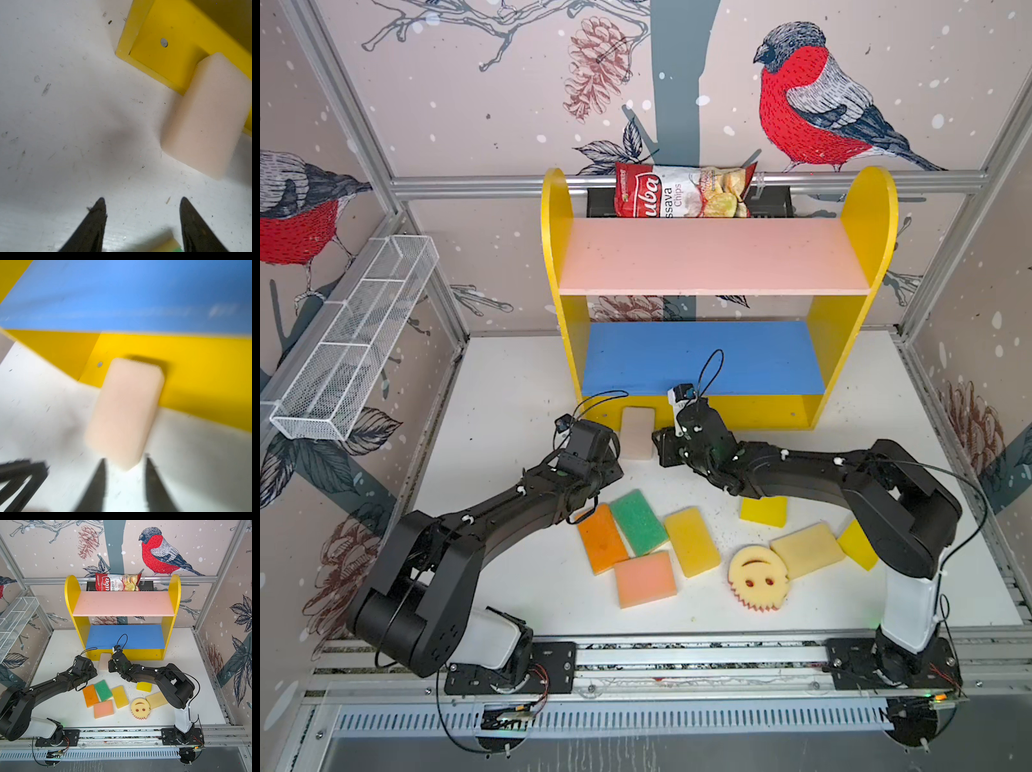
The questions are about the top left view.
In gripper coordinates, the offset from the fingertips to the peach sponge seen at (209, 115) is 7 cm to the right, 3 cm up and 7 cm forward.
